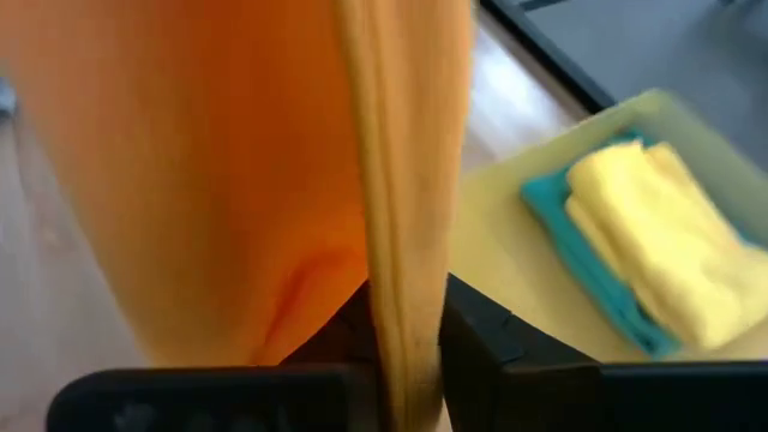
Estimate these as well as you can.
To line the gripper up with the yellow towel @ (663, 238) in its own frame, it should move 0.190 meters right and 0.056 meters down.
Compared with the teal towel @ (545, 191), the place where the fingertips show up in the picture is lower.
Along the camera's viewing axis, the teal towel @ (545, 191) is 0.326 meters out.
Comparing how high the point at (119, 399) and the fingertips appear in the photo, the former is lower.
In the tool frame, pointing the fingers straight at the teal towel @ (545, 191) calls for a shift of 0.126 meters right and 0.039 meters down.
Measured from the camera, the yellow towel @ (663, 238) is 0.276 meters away.
